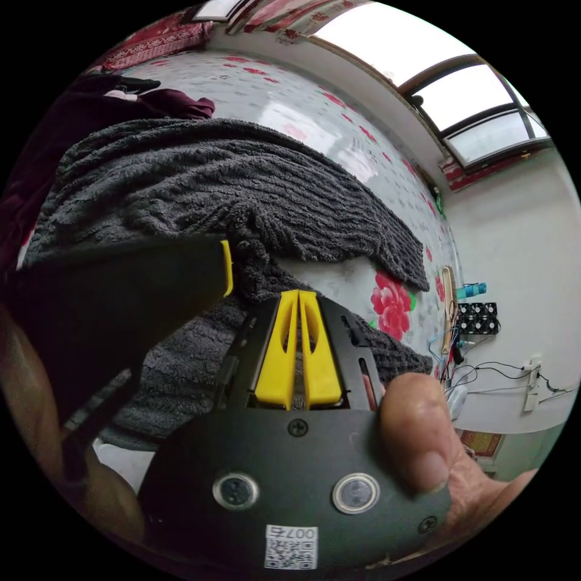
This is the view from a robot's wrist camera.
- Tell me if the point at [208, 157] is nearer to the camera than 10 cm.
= nope
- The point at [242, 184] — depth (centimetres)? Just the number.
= 24.7
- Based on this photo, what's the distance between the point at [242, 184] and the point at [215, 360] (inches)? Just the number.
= 10.9
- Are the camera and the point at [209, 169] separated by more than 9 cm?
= yep
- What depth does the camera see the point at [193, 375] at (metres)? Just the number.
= 0.174
